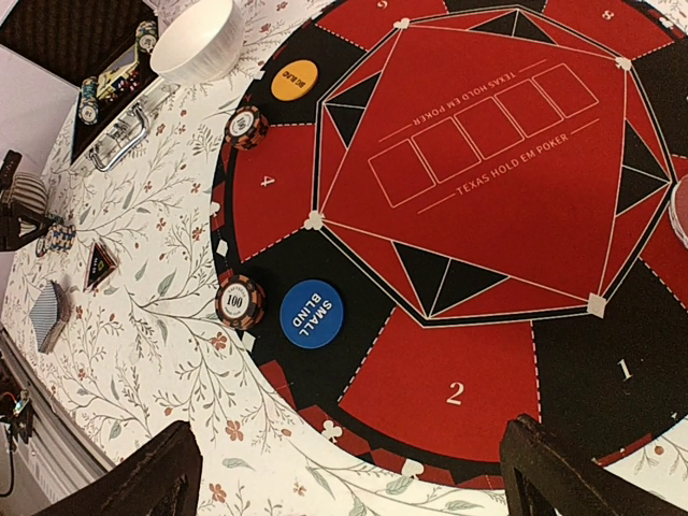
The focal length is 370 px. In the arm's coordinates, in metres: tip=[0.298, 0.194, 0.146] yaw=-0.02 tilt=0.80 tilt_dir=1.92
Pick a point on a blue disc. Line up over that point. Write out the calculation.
Blue disc: at (312, 312)
Where the gripper would land: (426, 395)
Error right in the picture ≈ -0.075 m
Error up in the picture ≈ 0.060 m
Picture right, in the arm's axes = (cos(yaw), sin(yaw)) = (cos(-0.02), sin(-0.02)) = (1.000, -0.020)
Picture up, in the arm's axes = (-sin(yaw), cos(yaw)) = (0.020, 1.000)
Move = error right * picture right + error up * picture up = -0.075 * (1.000, -0.020) + 0.060 * (0.020, 1.000) = (-0.074, 0.061) m
Goal = tip + move = (0.298, 0.194) + (-0.074, 0.061) = (0.224, 0.255) m
Distance to move = sqrt((-0.074)^2 + 0.061^2) = 0.096 m
Lined up before moving (within 0.02 m)? 0.096 >= 0.02, so no
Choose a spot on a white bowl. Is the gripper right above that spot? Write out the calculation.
White bowl: at (191, 61)
Where the gripper would land: (426, 395)
Error right in the picture ≈ -0.183 m
Error up in the picture ≈ 0.296 m
Picture right, in the arm's axes = (cos(yaw), sin(yaw)) = (cos(-0.02), sin(-0.02)) = (1.000, -0.020)
Picture up, in the arm's axes = (-sin(yaw), cos(yaw)) = (0.020, 1.000)
Move = error right * picture right + error up * picture up = -0.183 * (1.000, -0.020) + 0.296 * (0.020, 1.000) = (-0.177, 0.300) m
Goal = tip + move = (0.298, 0.194) + (-0.177, 0.300) = (0.121, 0.494) m
Distance to move = sqrt((-0.177)^2 + 0.300^2) = 0.348 m
Lined up (within 0.02 m)? 0.348 >= 0.02, so no
